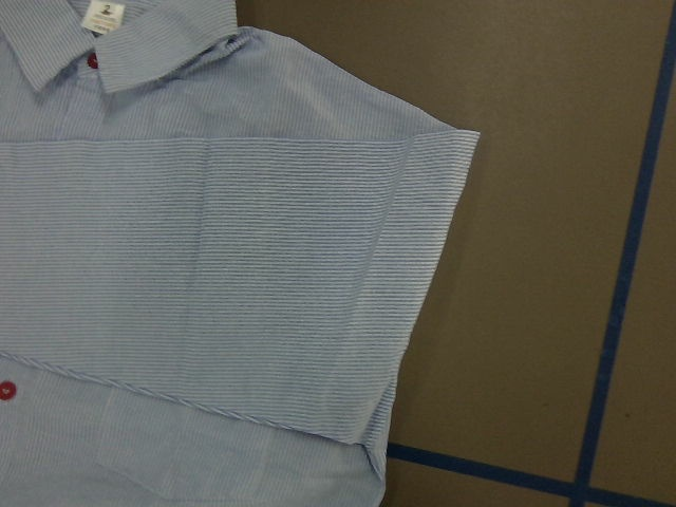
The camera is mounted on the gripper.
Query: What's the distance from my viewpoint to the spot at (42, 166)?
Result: 34.7 centimetres
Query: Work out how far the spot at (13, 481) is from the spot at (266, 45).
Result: 35.0 centimetres
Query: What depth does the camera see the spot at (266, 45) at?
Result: 34.7 centimetres
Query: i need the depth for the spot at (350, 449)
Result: 32.8 centimetres
